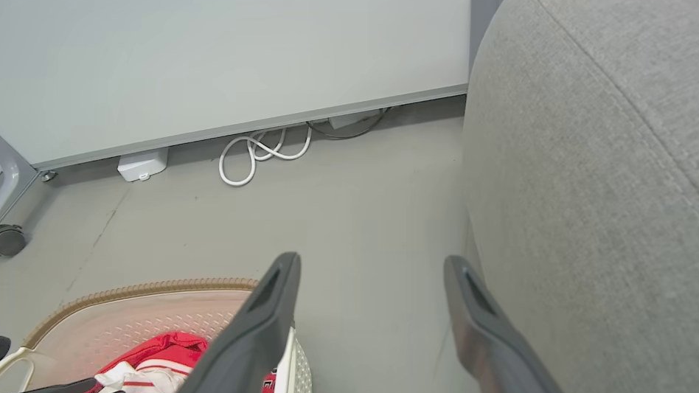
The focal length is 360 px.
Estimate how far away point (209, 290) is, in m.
0.371
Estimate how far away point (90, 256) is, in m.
0.651
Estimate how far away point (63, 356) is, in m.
0.379
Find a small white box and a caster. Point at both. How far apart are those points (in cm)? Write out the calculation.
Small white box: pixel (142, 164), depth ≈ 76.0 cm
Caster: pixel (4, 238), depth ≈ 67.0 cm
Gap across the image ≈ 27.6 cm
Depth gap = 76.0 - 67.0 = 9.0 cm
Straight-line distance = √(gap across the image² + depth gap²) = √(27.6² + 9.0²) = 29.0 cm
